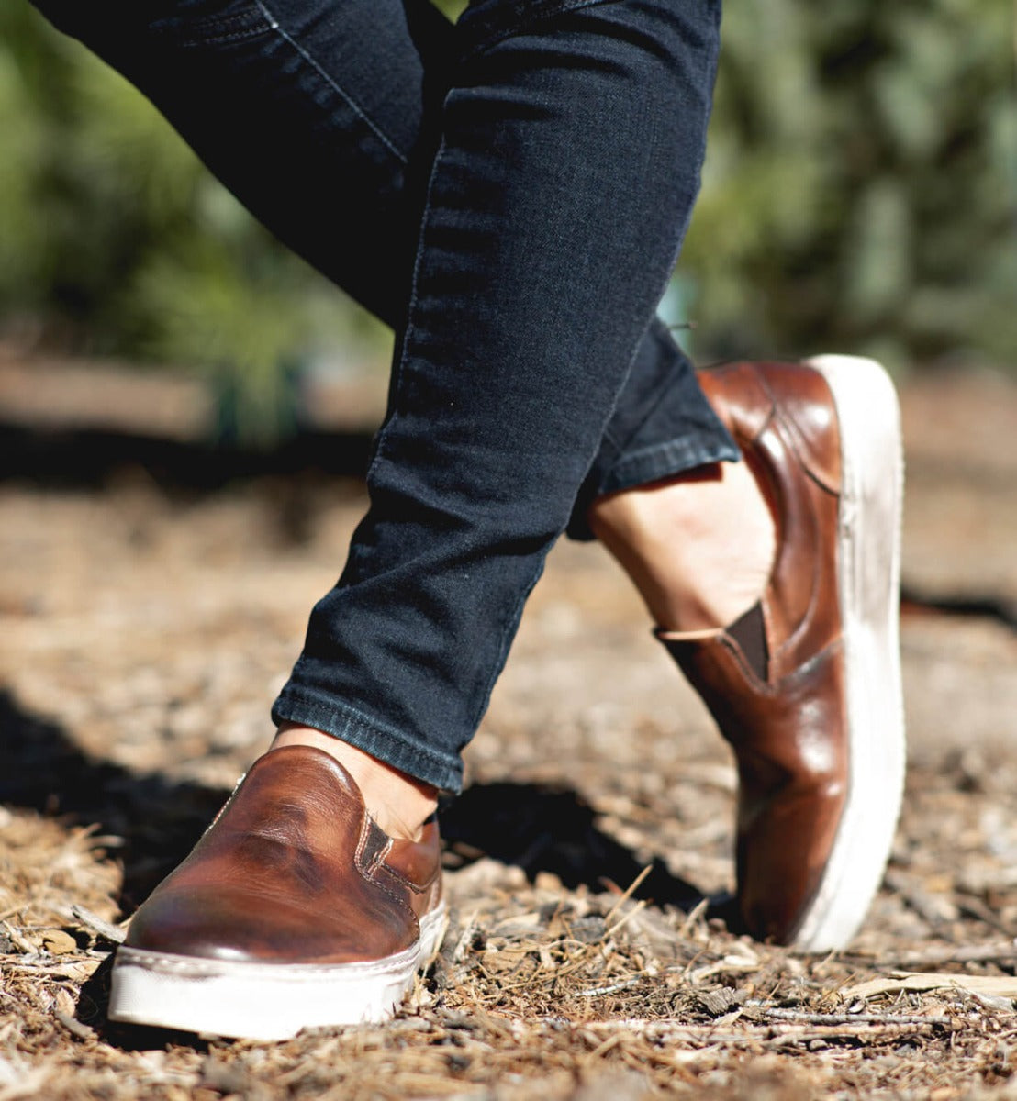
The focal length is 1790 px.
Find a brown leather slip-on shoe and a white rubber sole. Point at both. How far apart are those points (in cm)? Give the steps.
Brown leather slip-on shoe: at (812, 646), depth ≈ 81.7 cm
White rubber sole: at (864, 646), depth ≈ 82.8 cm
Difference across the image ≈ 2.6 cm
Depth difference = 82.8 - 81.7 = 1.1 cm
Total distance = sqrt(difference across the image^2 + depth difference^2) = sqrt(2.6^2 + 1.1^2) = 2.8 cm
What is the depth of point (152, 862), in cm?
85.4
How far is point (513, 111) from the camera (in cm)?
67.9
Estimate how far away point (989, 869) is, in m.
0.947
